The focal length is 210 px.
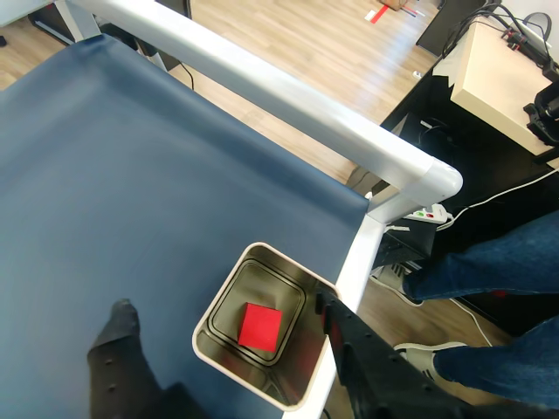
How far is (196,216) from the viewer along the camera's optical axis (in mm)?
226

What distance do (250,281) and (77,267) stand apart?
0.16 metres

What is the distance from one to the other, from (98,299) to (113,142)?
0.528ft

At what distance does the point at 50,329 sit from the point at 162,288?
0.310 ft

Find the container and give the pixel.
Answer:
(210, 345)

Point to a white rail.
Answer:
(288, 97)

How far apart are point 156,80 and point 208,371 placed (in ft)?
1.04

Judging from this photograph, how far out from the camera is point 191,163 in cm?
24.1

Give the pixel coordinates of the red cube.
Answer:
(260, 327)

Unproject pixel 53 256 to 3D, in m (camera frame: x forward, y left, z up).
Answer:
(0.197, 0.203, -0.043)

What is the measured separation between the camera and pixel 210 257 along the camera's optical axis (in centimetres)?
21.7

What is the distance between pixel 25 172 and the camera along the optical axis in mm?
211

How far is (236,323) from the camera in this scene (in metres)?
0.19

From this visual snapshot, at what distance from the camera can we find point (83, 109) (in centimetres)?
23.8

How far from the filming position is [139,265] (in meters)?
0.20

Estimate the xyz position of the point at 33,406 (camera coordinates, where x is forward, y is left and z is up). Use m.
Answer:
(0.165, 0.195, -0.160)

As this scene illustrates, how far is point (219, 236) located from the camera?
0.736 ft

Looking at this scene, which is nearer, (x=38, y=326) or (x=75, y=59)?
(x=38, y=326)
